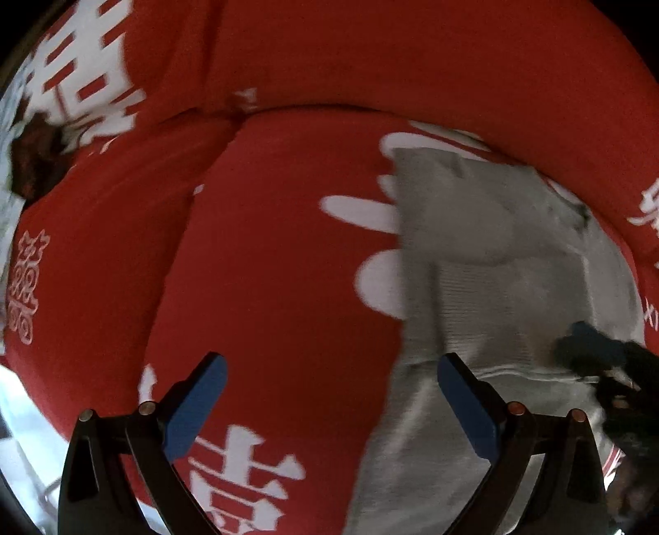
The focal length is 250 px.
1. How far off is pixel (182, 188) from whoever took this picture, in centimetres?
23.9 cm
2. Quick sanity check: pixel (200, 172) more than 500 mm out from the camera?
no
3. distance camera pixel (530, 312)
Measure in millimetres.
168 mm
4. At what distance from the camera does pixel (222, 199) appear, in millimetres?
226 mm
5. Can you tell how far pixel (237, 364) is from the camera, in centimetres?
17.7 cm
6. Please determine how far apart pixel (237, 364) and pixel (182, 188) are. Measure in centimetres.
20.1 cm
